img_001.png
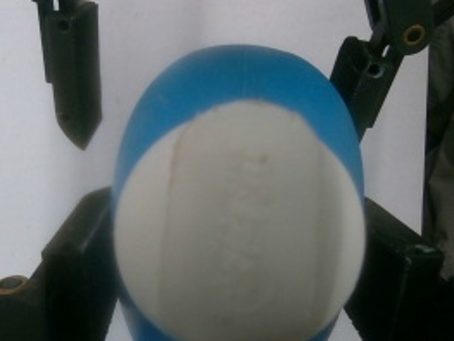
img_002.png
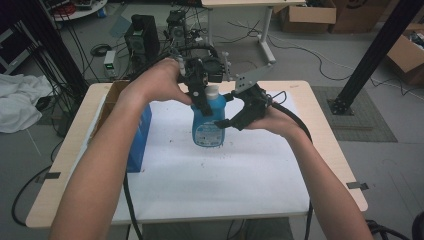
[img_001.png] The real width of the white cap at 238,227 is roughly 4.3 cm.
